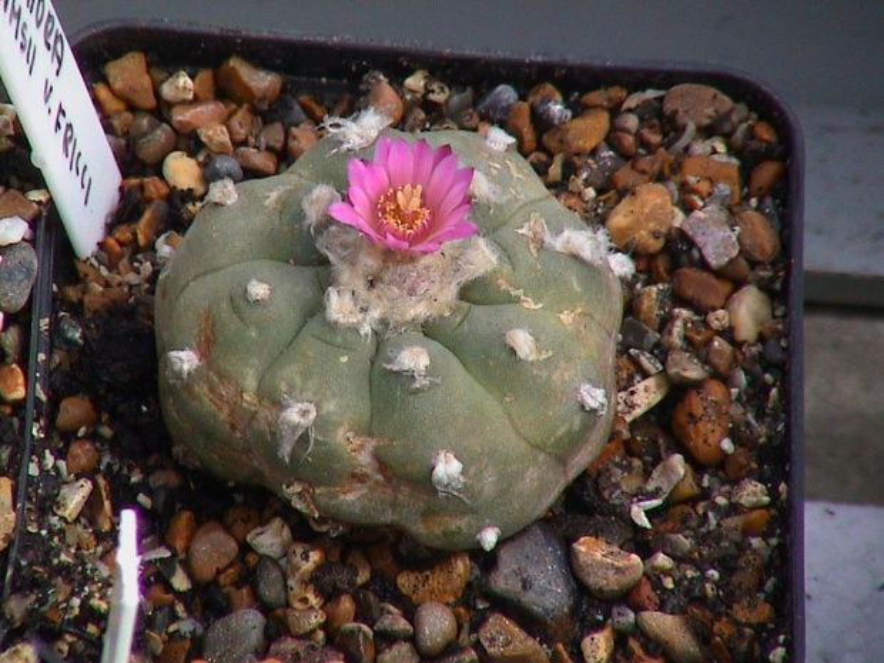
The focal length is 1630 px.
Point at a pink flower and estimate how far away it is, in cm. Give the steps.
Position in the image: (408, 197)
Edges: (331, 204), (469, 200)
Apparent size = sqrt((469 - 331)^2 + (204 - 200)^2) = 138 px
Actual size: about 2.3 cm
Depth = focal length * actual size / apparent size = 1630 * 2.3 / 138 = 27.2 cm
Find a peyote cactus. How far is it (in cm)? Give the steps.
Position in the image: (391, 344)
Edges: (156, 327), (609, 361)
Apparent size = sqrt((609 - 156)^2 + (361 - 327)^2) = 454 px
Actual size: about 7.5 cm
Depth = focal length * actual size / apparent size = 1630 * 7.5 / 454 = 26.9 cm
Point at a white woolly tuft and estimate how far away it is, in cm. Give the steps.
Position in the image: (357, 129)
Edges: (331, 134), (391, 120)
Apparent size = sqrt((391 - 331)^2 + (134 - 120)^2) = 62 px
Actual size: about 1.1 cm
Depth = focal length * actual size / apparent size = 1630 * 1.1 / 62 = 28.9 cm
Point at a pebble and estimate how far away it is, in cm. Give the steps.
Position in the image: (536, 579)
Edges: (516, 535), (562, 638)
Apparent size = sqrt((562 - 516)^2 + (638 - 535)^2) = 113 px
Actual size: about 2.0 cm
Depth = focal length * actual size / apparent size = 1630 * 2.0 / 113 = 28.8 cm
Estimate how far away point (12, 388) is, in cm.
30.0
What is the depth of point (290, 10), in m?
0.37
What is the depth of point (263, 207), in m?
0.28
